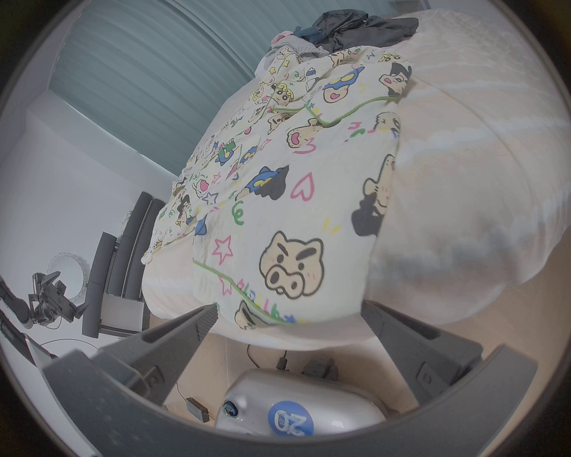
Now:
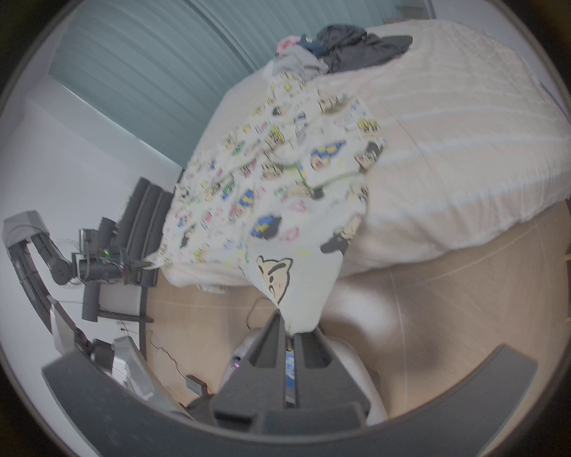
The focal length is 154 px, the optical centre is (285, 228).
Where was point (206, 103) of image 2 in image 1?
[205, 114]
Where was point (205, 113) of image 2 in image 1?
[205, 124]
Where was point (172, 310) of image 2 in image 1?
hidden
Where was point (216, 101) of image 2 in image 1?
[215, 111]
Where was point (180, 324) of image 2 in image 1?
hidden
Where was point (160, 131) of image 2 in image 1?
[161, 144]
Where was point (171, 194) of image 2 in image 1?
hidden
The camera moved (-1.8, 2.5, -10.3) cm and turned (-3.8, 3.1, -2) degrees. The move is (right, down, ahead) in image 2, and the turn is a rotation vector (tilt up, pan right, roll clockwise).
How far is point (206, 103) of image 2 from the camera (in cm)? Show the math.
Same point in image 1: (205, 114)
Lens distortion: too large to triangulate
Depth: about 126.4 cm
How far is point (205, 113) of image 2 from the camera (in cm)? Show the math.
Same point in image 1: (205, 124)
Lens distortion: too large to triangulate
Depth: about 136.4 cm
